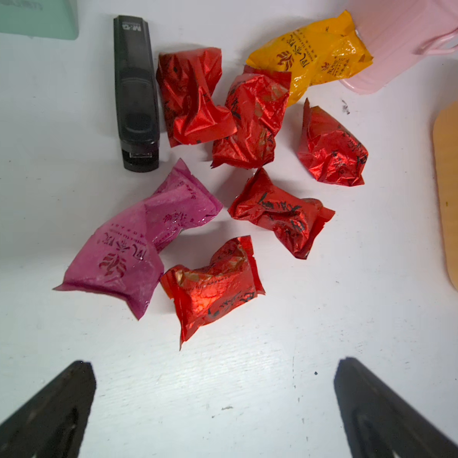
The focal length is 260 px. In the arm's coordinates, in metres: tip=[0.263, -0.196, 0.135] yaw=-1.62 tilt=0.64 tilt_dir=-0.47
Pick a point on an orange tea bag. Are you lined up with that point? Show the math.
Orange tea bag: at (310, 52)
Going straight down, the gripper lands at: (182, 317)
Error right in the picture ≈ 0.106 m
Error up in the picture ≈ 0.202 m
Picture right, in the arm's axes = (cos(yaw), sin(yaw)) = (cos(-1.62), sin(-1.62)) = (-0.049, -0.999)
Picture up, in the arm's axes = (-sin(yaw), cos(yaw)) = (0.999, -0.049)
Move = error right * picture right + error up * picture up = 0.106 * (-0.049, -0.999) + 0.202 * (0.999, -0.049) = (0.197, -0.116) m
Target = tip + move = (0.263, -0.196) + (0.197, -0.116) = (0.460, -0.312) m
Distance to move = sqrt(0.197^2 + (-0.116)^2) = 0.229 m
Lined up (within 0.02 m)? 0.229 >= 0.02, so no
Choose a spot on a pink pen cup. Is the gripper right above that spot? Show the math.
Pink pen cup: at (410, 35)
Going straight down, the gripper lands at: (182, 317)
Error right in the picture ≈ 0.186 m
Error up in the picture ≈ 0.213 m
Picture right, in the arm's axes = (cos(yaw), sin(yaw)) = (cos(-1.62), sin(-1.62)) = (-0.049, -0.999)
Picture up, in the arm's axes = (-sin(yaw), cos(yaw)) = (0.999, -0.049)
Move = error right * picture right + error up * picture up = 0.186 * (-0.049, -0.999) + 0.213 * (0.999, -0.049) = (0.204, -0.196) m
Target = tip + move = (0.263, -0.196) + (0.204, -0.196) = (0.467, -0.392) m
Distance to move = sqrt(0.204^2 + (-0.196)^2) = 0.283 m
Lined up (within 0.02 m)? 0.283 >= 0.02, so no
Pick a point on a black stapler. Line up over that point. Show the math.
Black stapler: at (136, 95)
Going straight down, the gripper lands at: (182, 317)
Error right in the picture ≈ -0.035 m
Error up in the picture ≈ 0.144 m
Picture right, in the arm's axes = (cos(yaw), sin(yaw)) = (cos(-1.62), sin(-1.62)) = (-0.049, -0.999)
Picture up, in the arm's axes = (-sin(yaw), cos(yaw)) = (0.999, -0.049)
Move = error right * picture right + error up * picture up = -0.035 * (-0.049, -0.999) + 0.144 * (0.999, -0.049) = (0.146, 0.028) m
Target = tip + move = (0.263, -0.196) + (0.146, 0.028) = (0.409, -0.168) m
Distance to move = sqrt(0.146^2 + 0.028^2) = 0.149 m
Lined up to begin with (within 0.02 m)? 0.149 >= 0.02, so no
